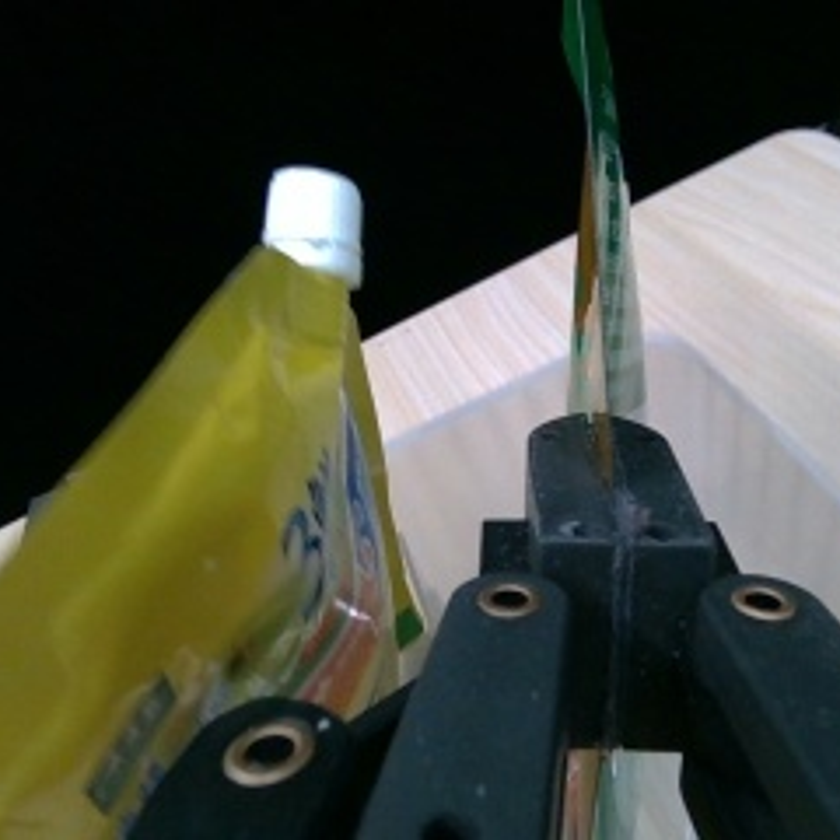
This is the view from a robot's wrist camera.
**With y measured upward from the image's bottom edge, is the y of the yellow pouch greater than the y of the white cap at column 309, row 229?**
No.

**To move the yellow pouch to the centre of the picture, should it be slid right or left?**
Right.

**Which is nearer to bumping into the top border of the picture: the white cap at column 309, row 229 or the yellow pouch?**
The white cap.

